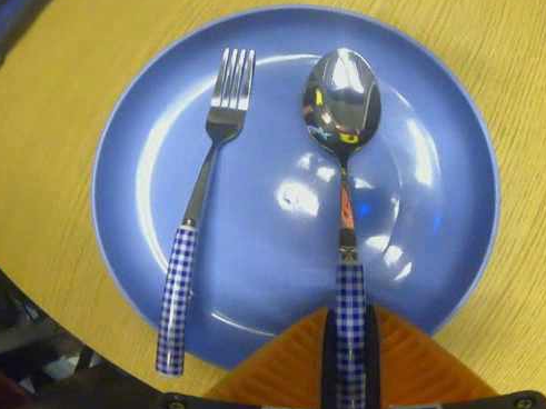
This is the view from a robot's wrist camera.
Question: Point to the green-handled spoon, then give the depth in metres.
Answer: No green-handled spoon in this image

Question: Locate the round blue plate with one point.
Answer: 434,200

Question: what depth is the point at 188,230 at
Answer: Roughly 0.169 m

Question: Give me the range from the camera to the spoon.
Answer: Roughly 0.161 m

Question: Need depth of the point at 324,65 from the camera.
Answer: Roughly 0.163 m

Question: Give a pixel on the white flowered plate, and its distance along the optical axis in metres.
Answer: No white flowered plate visible

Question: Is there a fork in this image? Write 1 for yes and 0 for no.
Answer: 1

